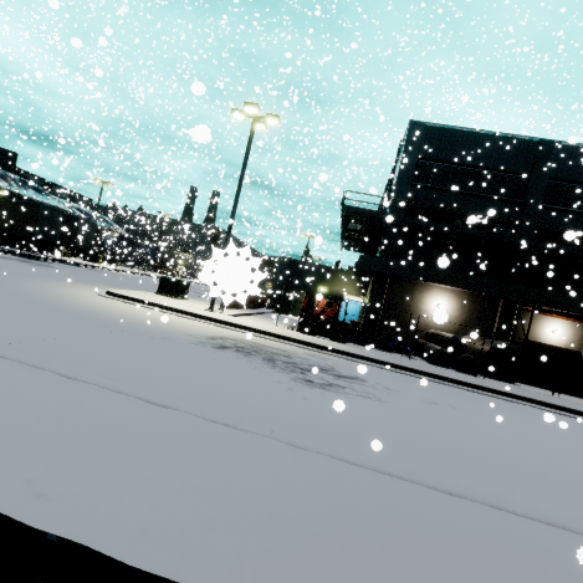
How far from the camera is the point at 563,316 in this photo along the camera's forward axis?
24.0 metres

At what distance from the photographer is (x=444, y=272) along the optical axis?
25.5 meters

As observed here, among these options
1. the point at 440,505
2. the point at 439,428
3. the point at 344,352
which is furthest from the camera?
the point at 344,352

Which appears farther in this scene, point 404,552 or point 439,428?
point 439,428

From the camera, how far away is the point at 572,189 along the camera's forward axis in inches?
1029

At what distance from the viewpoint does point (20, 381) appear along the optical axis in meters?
4.47

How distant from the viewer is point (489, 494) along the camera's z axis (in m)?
4.58

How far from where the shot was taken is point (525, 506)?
448cm

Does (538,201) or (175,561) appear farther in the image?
(538,201)

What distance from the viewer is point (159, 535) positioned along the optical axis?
252 centimetres

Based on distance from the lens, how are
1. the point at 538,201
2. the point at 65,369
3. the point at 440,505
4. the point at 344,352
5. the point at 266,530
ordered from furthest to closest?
the point at 538,201
the point at 344,352
the point at 65,369
the point at 440,505
the point at 266,530

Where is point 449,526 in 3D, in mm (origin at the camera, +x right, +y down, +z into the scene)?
(1393, 2098, 3646)

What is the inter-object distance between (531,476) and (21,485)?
7.16m

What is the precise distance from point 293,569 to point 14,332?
753 centimetres

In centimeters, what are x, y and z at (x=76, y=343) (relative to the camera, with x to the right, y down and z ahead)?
(-442, 108, 790)

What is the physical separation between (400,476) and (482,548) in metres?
1.11

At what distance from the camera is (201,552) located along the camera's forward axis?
97.2 inches

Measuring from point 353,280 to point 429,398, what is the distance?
24.2m

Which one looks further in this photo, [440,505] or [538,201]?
[538,201]

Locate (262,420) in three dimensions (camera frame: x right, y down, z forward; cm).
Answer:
(-45, 197, 604)

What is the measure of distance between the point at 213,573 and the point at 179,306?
1671cm

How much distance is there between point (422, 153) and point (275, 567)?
28.4 metres

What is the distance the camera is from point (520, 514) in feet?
14.1
